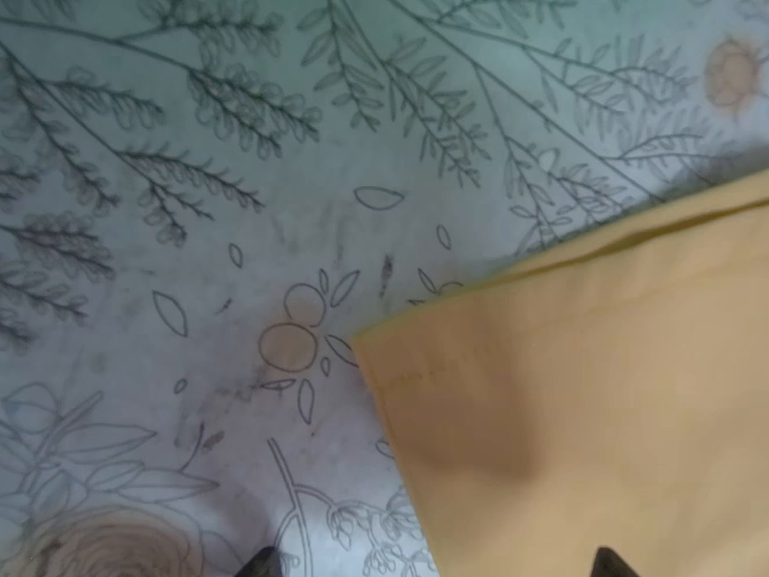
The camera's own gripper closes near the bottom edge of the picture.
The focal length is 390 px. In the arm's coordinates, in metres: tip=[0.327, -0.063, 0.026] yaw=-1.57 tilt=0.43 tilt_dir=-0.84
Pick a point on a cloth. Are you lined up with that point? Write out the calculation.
Cloth: pixel (718, 393)
Where the gripper would land: (414, 526)
Error right in the picture ≈ 0.101 m
Error up in the picture ≈ 0.030 m
Picture right, in the arm's axes = (cos(yaw), sin(yaw)) = (cos(-1.57), sin(-1.57)) = (0.001, -1.000)
Picture up, in the arm's axes = (-sin(yaw), cos(yaw)) = (1.000, 0.001)
Move = error right × picture right + error up × picture up = 0.101 × (0.001, -1.000) + 0.030 × (1.000, 0.001) = (0.030, -0.101) m
Goal = tip + move = (0.327, -0.063) + (0.030, -0.101) = (0.357, -0.164) m
Length of the move = √(0.030² + (-0.101)²) = 0.105 m
Lined up (within 0.02 m)? 0.105 ≥ 0.02, so no
